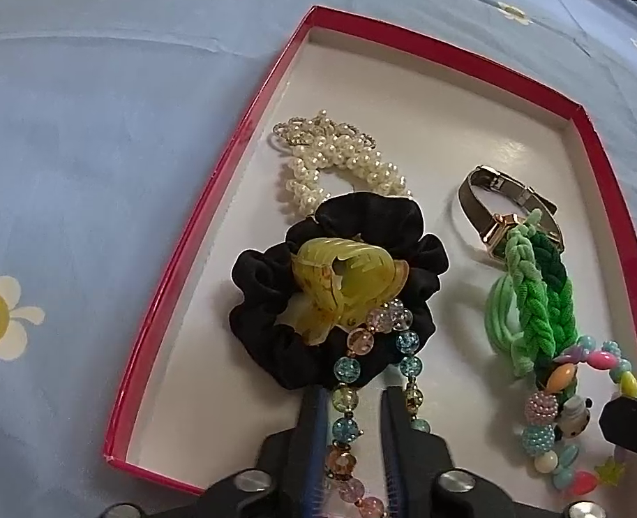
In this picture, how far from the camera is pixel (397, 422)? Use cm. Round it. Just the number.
10
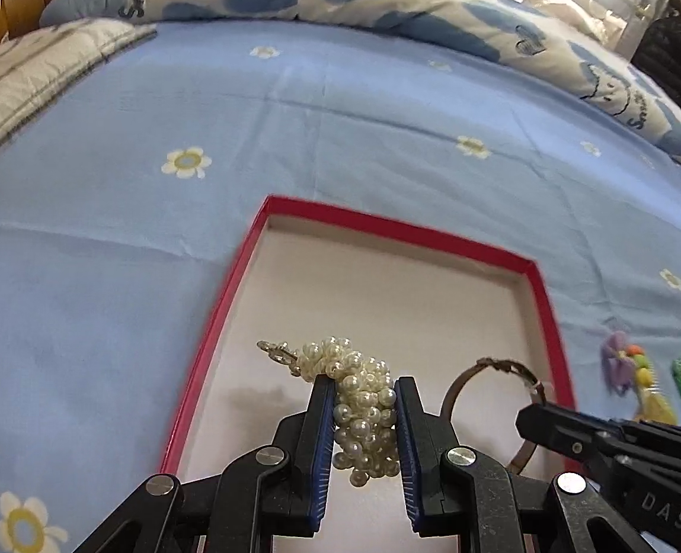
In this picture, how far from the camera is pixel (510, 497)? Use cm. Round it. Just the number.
6
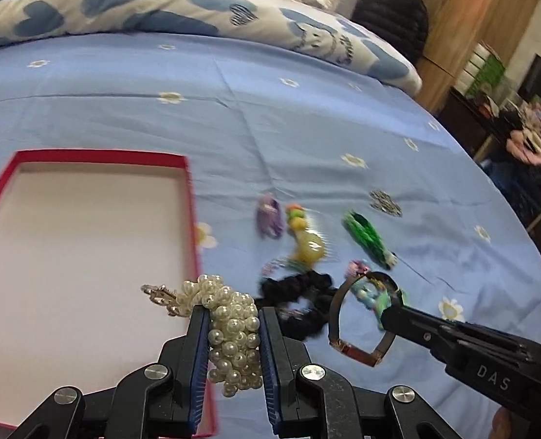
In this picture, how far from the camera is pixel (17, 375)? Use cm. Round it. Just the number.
13
